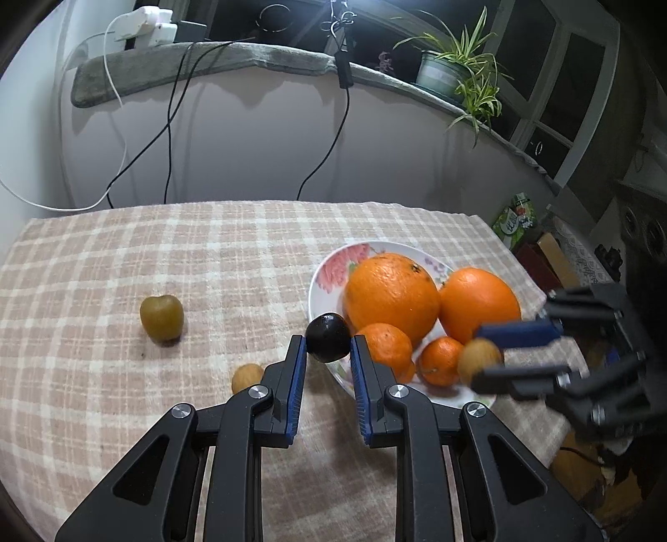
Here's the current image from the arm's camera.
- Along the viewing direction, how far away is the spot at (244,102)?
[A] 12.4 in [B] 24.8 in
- [A]
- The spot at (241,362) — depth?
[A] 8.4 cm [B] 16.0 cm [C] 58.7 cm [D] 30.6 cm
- [B]
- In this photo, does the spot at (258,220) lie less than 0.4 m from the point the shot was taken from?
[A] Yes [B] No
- [A]
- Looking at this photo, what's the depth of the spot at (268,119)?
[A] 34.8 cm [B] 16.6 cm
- [A]
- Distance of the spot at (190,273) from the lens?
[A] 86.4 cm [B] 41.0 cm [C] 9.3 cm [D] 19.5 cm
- [D]
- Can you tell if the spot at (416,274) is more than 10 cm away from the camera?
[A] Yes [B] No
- [A]
